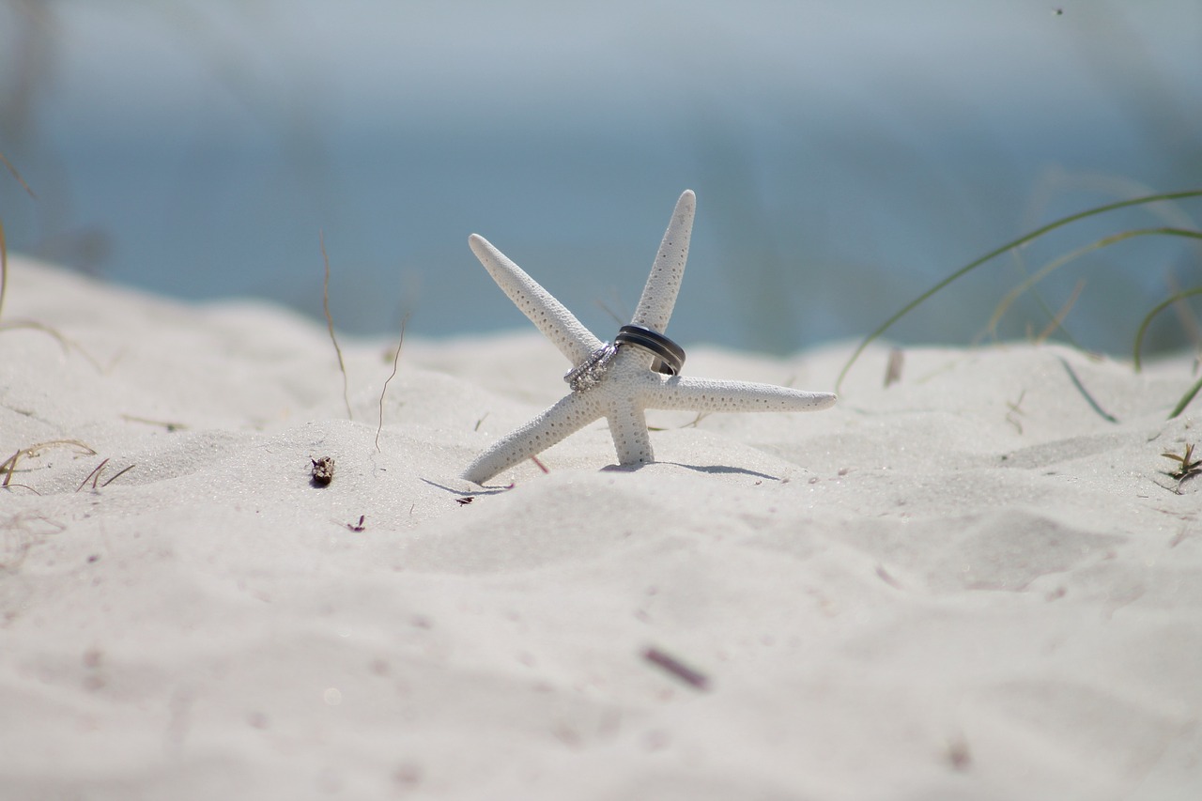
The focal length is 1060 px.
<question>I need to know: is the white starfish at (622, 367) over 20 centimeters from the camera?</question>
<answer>yep</answer>
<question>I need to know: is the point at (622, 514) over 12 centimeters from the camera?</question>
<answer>yep</answer>
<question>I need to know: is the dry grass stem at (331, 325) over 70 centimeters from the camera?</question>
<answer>nope</answer>
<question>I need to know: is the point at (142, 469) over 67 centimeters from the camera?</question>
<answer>nope</answer>
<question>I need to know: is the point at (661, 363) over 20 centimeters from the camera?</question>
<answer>yep</answer>
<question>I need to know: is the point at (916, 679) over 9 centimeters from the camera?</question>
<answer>yep</answer>
